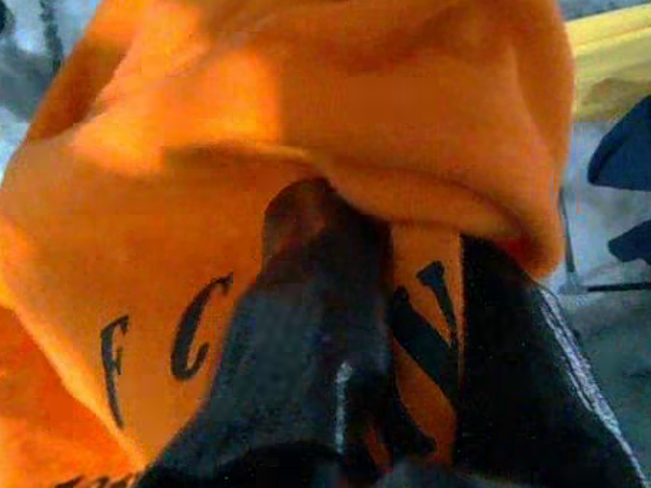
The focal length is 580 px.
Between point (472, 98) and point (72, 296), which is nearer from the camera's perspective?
point (472, 98)

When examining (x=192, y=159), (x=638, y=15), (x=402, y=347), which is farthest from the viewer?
(x=638, y=15)

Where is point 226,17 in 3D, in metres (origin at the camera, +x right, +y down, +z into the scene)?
(-0.017, -0.040, 0.102)

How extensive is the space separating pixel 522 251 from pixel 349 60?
0.03 metres

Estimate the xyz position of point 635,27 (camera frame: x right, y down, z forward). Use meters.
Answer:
(0.398, -0.277, 0.714)

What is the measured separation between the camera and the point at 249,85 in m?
0.08

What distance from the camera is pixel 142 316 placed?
0.11 metres

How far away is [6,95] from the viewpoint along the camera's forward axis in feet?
2.52

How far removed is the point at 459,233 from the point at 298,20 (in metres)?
0.04

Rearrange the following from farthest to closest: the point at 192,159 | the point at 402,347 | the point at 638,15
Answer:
the point at 638,15
the point at 192,159
the point at 402,347

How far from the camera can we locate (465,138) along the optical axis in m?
0.06

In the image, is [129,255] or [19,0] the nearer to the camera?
[129,255]

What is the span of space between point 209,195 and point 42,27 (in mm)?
835

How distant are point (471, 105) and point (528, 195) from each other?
0.01 meters

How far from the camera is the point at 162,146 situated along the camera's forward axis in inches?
3.93

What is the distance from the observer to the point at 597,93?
819mm

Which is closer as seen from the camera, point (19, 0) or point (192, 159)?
point (192, 159)

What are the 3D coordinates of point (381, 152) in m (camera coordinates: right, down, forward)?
(0.007, -0.011, 0.068)

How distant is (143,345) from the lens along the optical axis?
0.355 ft

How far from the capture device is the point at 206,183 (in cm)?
10.0

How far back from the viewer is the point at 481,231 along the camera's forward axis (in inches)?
2.57
